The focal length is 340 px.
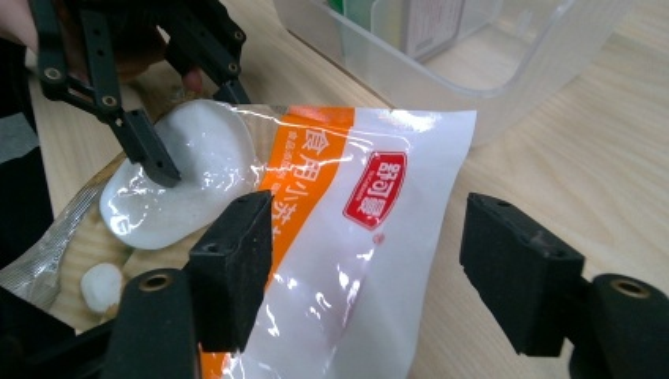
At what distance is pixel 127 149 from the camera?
0.550 ft

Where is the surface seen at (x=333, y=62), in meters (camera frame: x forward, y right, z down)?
(0.266, 0.000, -0.098)

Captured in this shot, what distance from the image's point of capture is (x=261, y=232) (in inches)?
3.47

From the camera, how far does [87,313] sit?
0.544 feet

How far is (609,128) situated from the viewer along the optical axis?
0.20 metres

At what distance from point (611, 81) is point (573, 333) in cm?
23.4

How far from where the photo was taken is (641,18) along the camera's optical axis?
26.3 cm

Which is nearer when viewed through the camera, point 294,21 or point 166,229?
point 166,229

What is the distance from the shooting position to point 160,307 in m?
0.06

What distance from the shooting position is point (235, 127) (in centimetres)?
18.7

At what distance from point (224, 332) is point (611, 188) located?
20.7cm

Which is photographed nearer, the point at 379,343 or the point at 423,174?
the point at 379,343

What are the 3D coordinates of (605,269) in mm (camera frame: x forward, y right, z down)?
(159, 127, 37)

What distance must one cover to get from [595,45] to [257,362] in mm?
258

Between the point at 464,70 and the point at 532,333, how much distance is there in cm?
21.6

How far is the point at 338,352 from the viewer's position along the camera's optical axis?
15.0 cm
